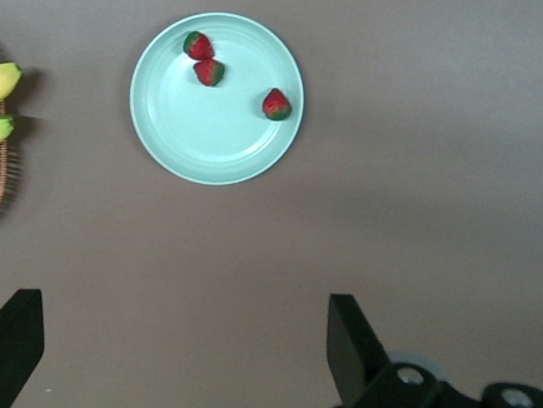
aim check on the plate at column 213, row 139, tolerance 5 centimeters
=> Yes.
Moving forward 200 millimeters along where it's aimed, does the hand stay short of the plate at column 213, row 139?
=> Yes.
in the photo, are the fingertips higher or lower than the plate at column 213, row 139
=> Lower.
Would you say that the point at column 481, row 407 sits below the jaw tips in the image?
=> Yes.
